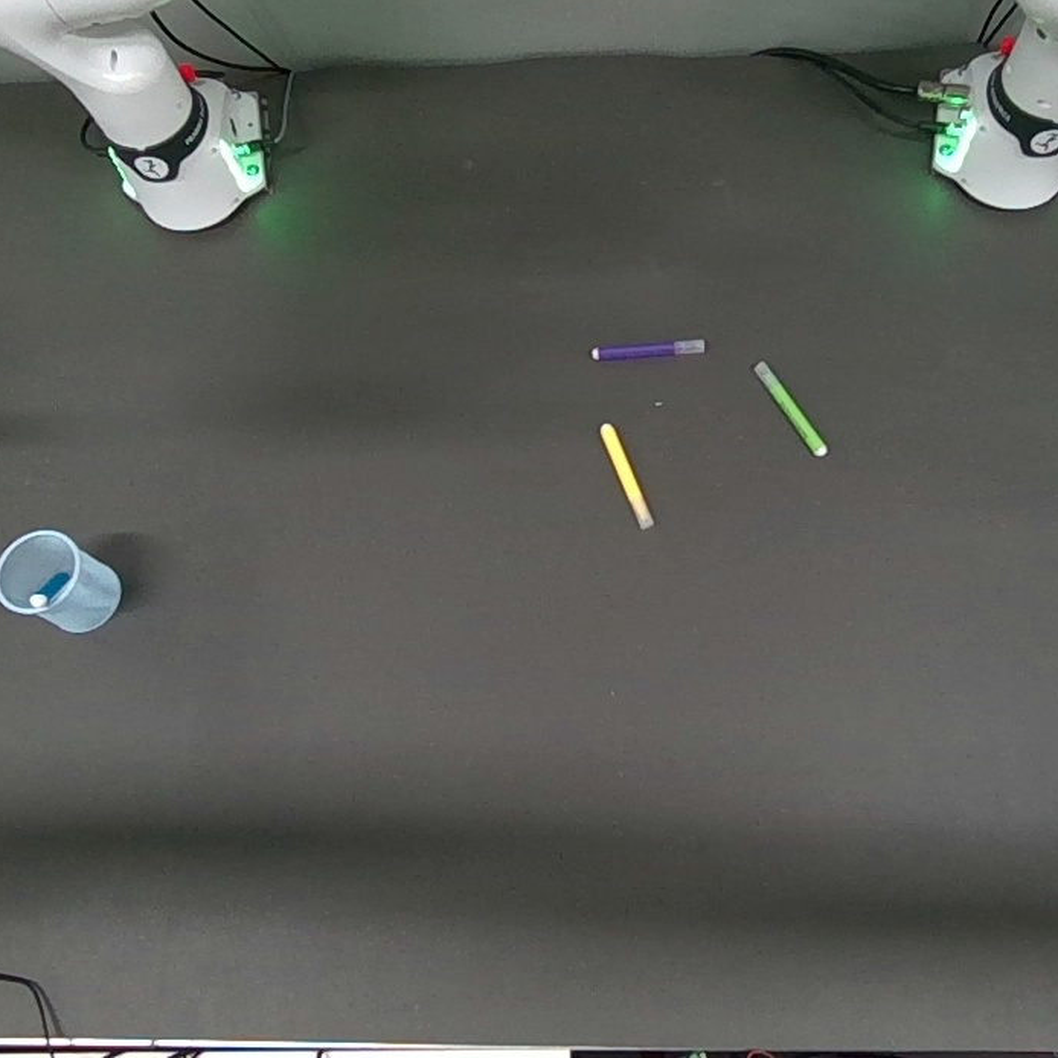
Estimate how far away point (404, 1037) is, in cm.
93.7
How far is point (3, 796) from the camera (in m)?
1.023
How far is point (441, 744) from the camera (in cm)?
103.1
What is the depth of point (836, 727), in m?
1.017
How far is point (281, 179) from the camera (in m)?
1.289
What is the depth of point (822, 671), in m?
1.037
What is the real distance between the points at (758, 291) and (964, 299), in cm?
24.2
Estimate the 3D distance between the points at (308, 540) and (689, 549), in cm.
42.5
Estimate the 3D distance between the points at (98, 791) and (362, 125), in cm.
87.6
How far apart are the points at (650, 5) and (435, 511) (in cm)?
71.0
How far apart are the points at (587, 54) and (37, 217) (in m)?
0.749
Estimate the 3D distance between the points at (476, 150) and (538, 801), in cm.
80.8
